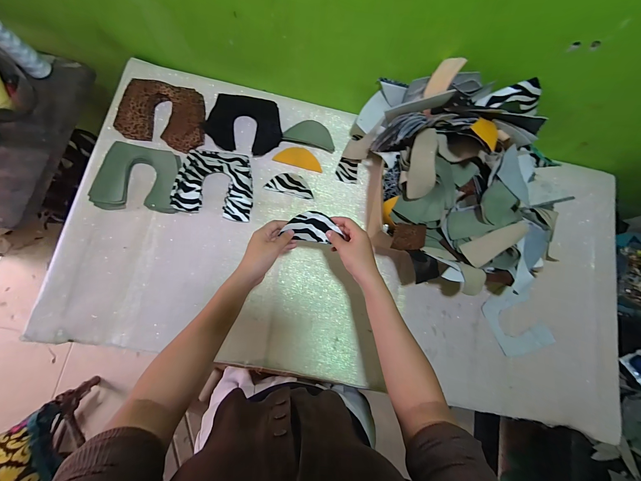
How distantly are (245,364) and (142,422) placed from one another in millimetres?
233

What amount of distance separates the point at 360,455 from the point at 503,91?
604 mm

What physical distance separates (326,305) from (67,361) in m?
1.227

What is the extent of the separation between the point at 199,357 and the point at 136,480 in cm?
13.3

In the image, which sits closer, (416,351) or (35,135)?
(416,351)

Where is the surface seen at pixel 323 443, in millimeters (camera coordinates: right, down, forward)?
(3, 197, 267)

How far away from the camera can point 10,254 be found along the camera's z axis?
115.3 centimetres

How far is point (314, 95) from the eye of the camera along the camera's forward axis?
0.647 meters

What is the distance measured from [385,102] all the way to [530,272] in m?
0.440

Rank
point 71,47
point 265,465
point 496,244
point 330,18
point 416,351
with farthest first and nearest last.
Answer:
point 71,47 > point 496,244 > point 330,18 > point 416,351 > point 265,465

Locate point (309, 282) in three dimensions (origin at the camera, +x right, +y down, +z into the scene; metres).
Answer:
(-0.022, 0.088, 0.581)

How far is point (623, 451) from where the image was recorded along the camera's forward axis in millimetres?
648

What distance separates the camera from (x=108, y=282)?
537mm

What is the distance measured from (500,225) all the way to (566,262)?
28.7 cm

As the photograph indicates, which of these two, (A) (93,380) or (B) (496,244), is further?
(A) (93,380)

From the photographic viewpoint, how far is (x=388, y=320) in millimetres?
415

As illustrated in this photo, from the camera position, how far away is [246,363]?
0.528 m

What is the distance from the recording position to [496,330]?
1.953 ft

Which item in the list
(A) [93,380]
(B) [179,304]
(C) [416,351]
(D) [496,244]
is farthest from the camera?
(A) [93,380]

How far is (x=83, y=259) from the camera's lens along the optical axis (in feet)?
1.768

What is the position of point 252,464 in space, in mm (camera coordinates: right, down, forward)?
(-58, 191, 235)

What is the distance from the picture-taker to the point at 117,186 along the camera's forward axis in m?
0.557

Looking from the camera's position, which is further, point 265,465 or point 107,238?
point 107,238
